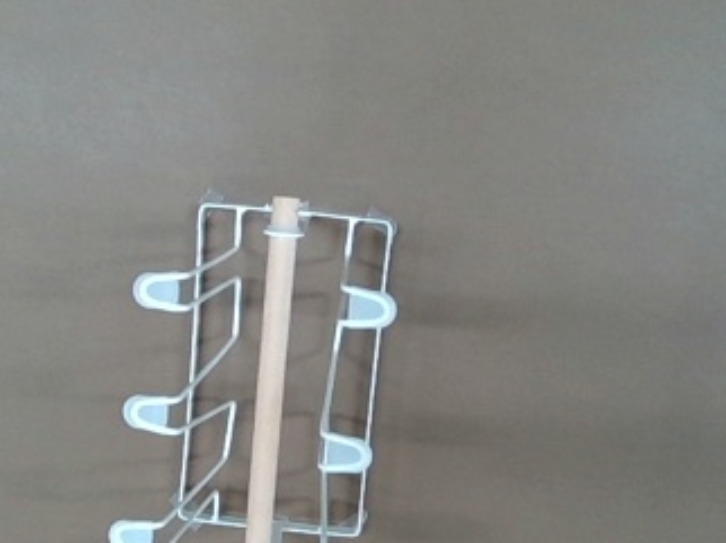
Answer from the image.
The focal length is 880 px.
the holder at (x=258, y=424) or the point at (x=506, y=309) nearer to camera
holder at (x=258, y=424)
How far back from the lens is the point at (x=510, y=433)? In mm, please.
630
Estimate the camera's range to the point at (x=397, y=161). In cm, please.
60.8
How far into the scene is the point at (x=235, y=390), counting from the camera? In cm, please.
61.9
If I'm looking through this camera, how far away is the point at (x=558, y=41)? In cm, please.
60.4
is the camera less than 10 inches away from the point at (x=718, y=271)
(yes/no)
no
